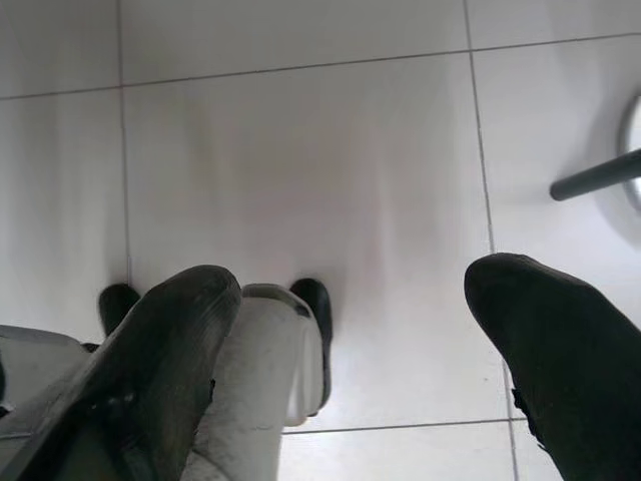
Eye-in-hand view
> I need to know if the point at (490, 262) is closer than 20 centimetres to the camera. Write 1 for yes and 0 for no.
1
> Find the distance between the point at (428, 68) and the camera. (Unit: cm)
Approximately 63.9 centimetres.
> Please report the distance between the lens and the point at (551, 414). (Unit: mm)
Roughly 71 millimetres.
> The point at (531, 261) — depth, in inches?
Depth: 3.5 inches.
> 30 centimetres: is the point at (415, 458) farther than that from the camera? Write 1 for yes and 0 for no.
1
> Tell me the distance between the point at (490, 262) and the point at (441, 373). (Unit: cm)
approx 56.7 centimetres
